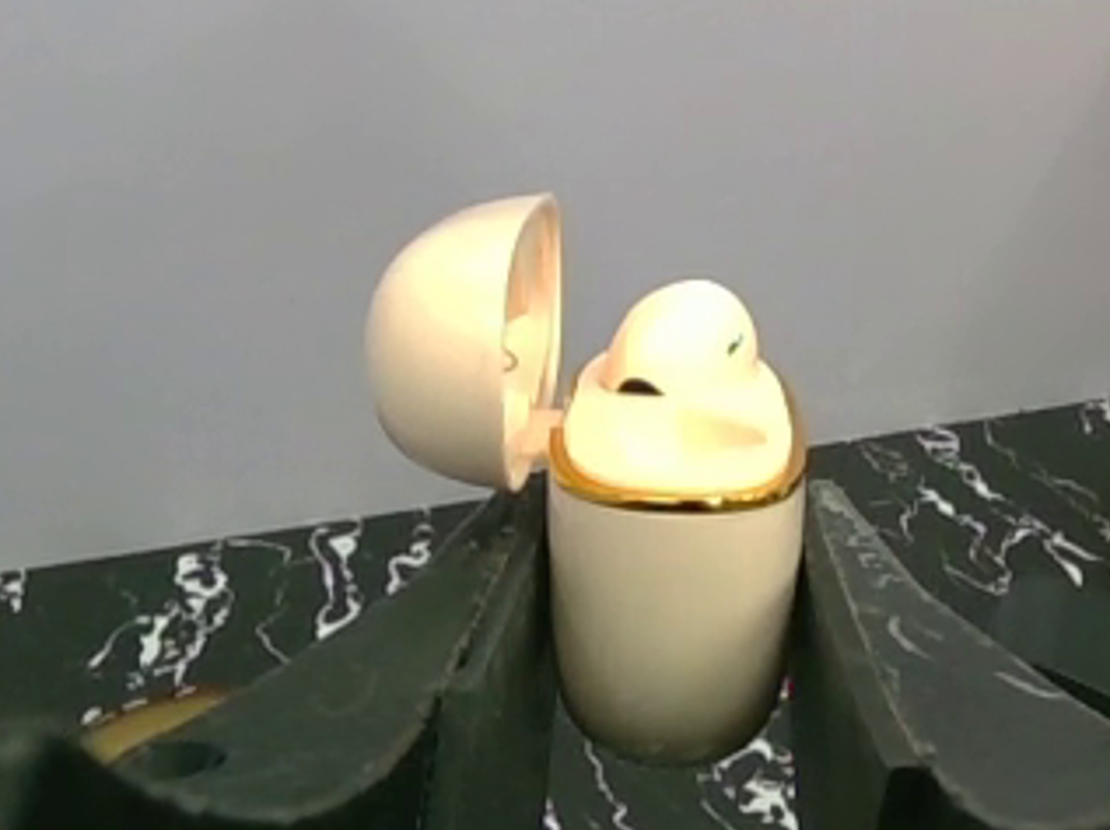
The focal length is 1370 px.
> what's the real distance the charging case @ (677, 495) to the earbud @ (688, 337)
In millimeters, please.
Approximately 16 millimeters.
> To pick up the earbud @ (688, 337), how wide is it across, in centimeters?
Best guess: 1.2 centimeters.
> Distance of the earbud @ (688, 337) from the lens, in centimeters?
It's about 11.9 centimeters away.
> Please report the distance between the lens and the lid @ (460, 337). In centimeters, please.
Maybe 11.1 centimeters.
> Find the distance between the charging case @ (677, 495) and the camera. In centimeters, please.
Close to 11.0 centimeters.
